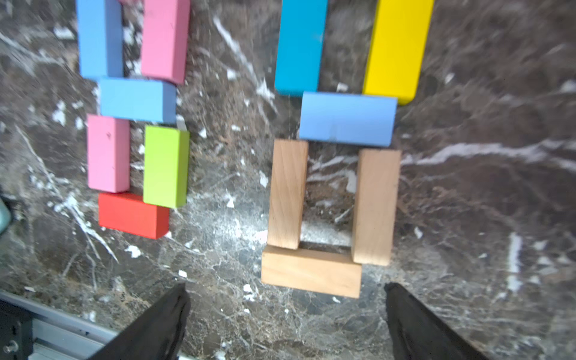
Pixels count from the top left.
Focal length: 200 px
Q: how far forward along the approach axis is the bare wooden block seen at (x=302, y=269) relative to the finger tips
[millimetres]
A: 45 mm
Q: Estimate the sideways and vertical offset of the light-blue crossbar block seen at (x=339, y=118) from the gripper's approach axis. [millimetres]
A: 35 mm to the right, 62 mm up
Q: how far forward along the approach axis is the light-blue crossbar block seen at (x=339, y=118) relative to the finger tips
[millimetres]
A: 77 mm
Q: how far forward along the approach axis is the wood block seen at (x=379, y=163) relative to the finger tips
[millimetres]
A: 63 mm
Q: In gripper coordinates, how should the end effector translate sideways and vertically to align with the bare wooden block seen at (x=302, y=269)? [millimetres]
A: 12 mm to the right, 35 mm down
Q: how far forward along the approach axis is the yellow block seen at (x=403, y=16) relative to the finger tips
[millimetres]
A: 88 mm
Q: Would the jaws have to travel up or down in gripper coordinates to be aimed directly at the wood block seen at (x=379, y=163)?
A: Up
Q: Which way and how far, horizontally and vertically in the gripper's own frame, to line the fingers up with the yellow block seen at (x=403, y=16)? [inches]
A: 2.7 in to the right, 4.6 in up
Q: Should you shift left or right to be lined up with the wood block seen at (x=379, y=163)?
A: Right
